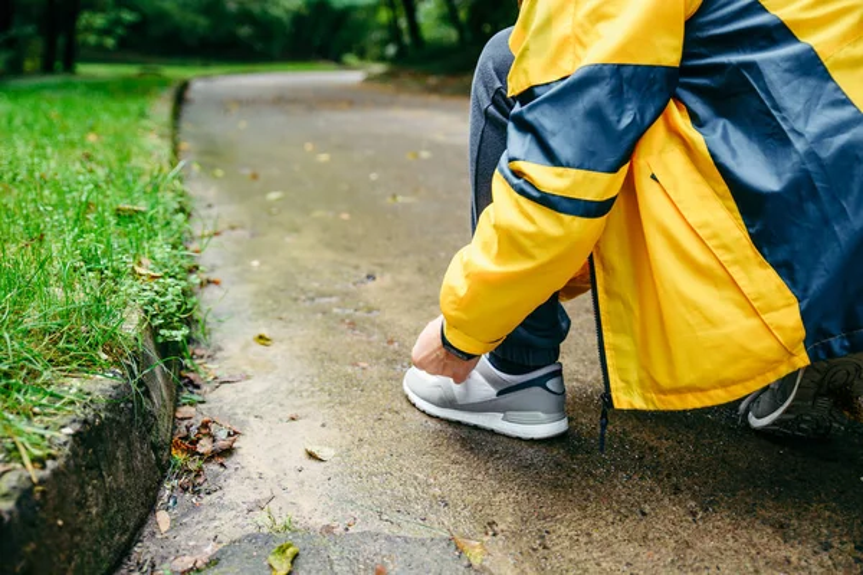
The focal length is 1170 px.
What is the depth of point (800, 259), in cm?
159.7
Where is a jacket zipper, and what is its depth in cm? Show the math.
Location: (601, 357)
Edge pixels: (591, 253), (604, 452)
Size in the image = sqrt((604 - 591)^2 + (452 - 253)^2) = 199 px
Actual size: about 29.7 cm
Distance = focal length * actual size / size in the image = 1170 * 29.7 / 199 = 174.6 cm
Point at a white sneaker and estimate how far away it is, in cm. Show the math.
Location: (495, 400)
Edge pixels: (404, 390), (564, 407)
Size in the image = sqrt((564 - 404)^2 + (407 - 390)^2) = 161 px
Actual size: about 27.4 cm
Distance = focal length * actual size / size in the image = 1170 * 27.4 / 161 = 199.1 cm
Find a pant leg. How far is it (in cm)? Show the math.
Location: (482, 170)
Edge pixels: (485, 46), (537, 365)
Size in the image = sqrt((537 - 485)^2 + (365 - 46)^2) = 323 px
Actual size: about 52.4 cm
Distance = focal length * actual size / size in the image = 1170 * 52.4 / 323 = 189.8 cm
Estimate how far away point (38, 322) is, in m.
1.780
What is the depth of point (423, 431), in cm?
200.9
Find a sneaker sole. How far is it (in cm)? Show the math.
Location: (491, 420)
Edge pixels: (407, 398), (561, 434)
Size in the image = sqrt((561 - 407)^2 + (434 - 398)^2) = 158 px
Actual size: about 26.9 cm
Distance = focal length * actual size / size in the image = 1170 * 26.9 / 158 = 199.2 cm
